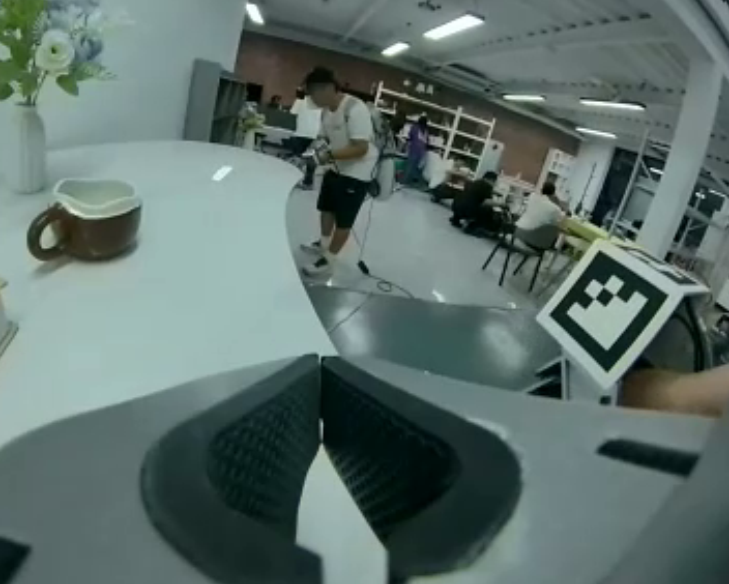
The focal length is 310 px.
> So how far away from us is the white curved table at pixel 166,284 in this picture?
28cm
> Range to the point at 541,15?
229cm
